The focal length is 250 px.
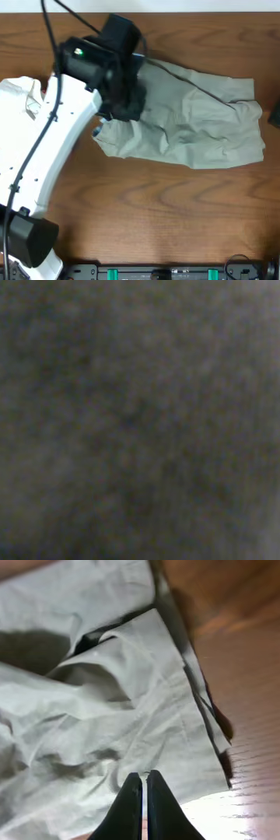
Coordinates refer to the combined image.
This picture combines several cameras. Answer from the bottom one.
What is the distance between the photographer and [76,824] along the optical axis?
28.6 centimetres

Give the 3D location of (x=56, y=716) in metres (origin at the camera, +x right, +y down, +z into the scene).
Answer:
(-0.089, 0.018, 0.272)

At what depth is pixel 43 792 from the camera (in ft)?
0.95

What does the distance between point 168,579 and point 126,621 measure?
53 millimetres

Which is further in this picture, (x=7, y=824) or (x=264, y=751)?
(x=7, y=824)

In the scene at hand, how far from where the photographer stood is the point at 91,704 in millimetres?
249

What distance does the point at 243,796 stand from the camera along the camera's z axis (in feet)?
0.73

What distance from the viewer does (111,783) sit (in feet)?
0.86

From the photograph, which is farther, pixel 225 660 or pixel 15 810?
pixel 15 810

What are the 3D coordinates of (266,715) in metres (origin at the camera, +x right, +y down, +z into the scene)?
(0.105, 0.013, 0.207)

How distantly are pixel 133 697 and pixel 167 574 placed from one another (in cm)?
11.4

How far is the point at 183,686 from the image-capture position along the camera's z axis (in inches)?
8.84

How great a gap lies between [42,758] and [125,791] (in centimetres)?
23.9

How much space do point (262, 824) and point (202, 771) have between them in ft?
0.22

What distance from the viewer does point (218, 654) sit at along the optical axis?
214 millimetres

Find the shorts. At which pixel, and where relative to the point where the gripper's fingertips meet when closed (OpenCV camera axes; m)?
(51, 715), offset (-0.096, -0.017, 0.179)

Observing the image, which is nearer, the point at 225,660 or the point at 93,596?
the point at 225,660

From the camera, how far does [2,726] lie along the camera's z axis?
11.72 inches
